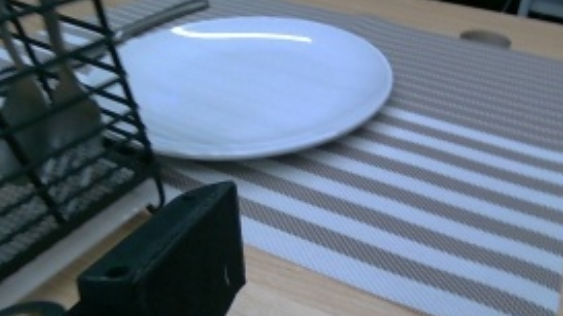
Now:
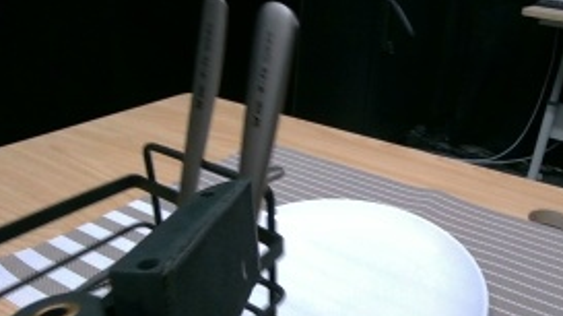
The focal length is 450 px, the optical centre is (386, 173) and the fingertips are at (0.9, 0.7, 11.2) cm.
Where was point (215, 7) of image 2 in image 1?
out of view
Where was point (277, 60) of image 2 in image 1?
out of view
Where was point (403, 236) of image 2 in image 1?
[315, 45]
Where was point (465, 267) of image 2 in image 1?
[371, 65]
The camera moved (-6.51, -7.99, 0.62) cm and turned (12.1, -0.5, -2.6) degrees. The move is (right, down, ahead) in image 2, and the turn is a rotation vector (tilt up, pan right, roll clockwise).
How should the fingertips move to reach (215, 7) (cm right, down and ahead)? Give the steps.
Same point in image 1: out of view, so can't triangulate
Depth by eye ≈ 14.6 cm
Right of the camera = (x − centre x) × depth ÷ focal length = (215 − 386) × 14.6 ÷ 450 = -5.5 cm
Down from the camera = (y − centre y) × depth ÷ focal length = (7 − 173) × 14.6 ÷ 450 = -5.4 cm
From the fingertips = (right, down, depth) − fingertips = (-5.5, -5.4, 14.6) − (0.9, 0.7, 11.2) = (-6.4, -6.1, 3.4) cm
Between the fingers? no
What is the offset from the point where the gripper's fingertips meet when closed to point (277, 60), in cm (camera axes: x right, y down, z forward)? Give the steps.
Same point in image 1: out of view, so can't triangulate
Depth by eye ≈ 14.0 cm
Right of the camera = (x − centre x) × depth ÷ focal length = (277 − 386) × 14.0 ÷ 450 = -3.4 cm
Down from the camera = (y − centre y) × depth ÷ focal length = (60 − 173) × 14.0 ÷ 450 = -3.5 cm
From the fingertips = (right, down, depth) − fingertips = (-3.4, -3.5, 14.0) − (0.9, 0.7, 11.2) = (-4.3, -4.2, 2.8) cm
Between the fingers? no
